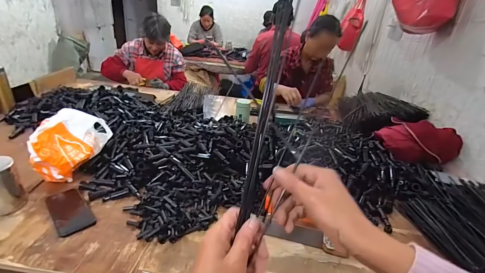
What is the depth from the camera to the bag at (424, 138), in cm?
90.8
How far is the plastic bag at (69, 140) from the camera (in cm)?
74.4
